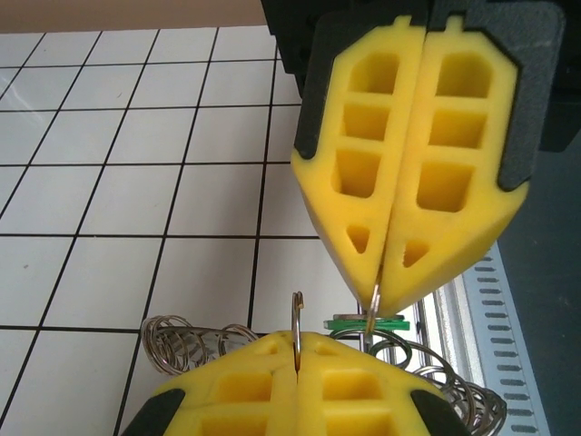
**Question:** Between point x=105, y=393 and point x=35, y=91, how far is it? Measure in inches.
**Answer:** approx. 18in

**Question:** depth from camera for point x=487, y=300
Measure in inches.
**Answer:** approx. 13in

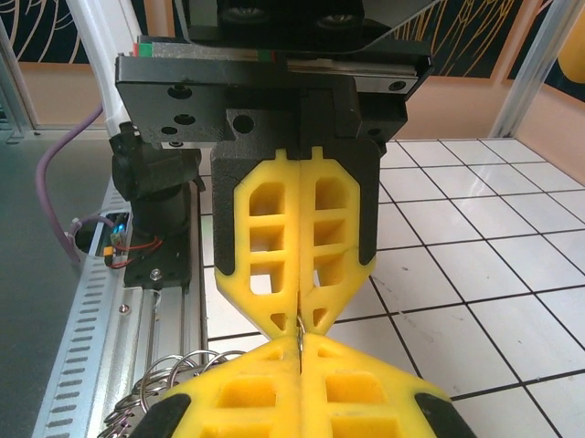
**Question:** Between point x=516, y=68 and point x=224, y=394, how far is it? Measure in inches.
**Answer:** approx. 38in

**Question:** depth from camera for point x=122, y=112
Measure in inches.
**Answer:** approx. 14in

